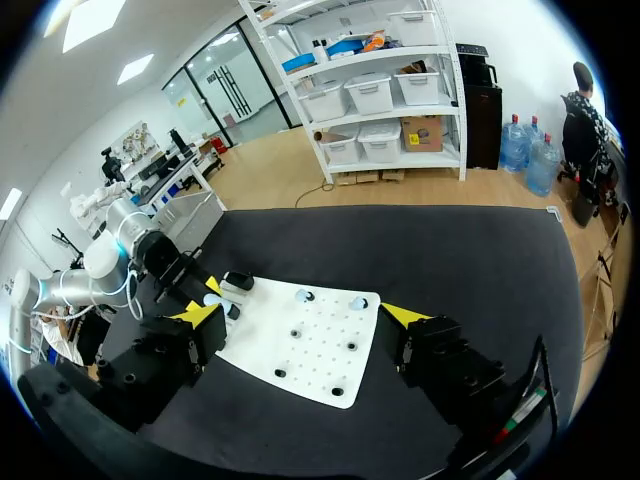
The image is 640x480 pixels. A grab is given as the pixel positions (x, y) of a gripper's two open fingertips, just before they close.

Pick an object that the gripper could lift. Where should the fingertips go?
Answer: [[300, 306], [310, 286]]

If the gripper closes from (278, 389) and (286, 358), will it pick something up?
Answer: Yes

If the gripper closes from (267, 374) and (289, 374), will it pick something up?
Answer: No

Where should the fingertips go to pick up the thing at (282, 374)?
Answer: [[280, 385], [282, 362]]

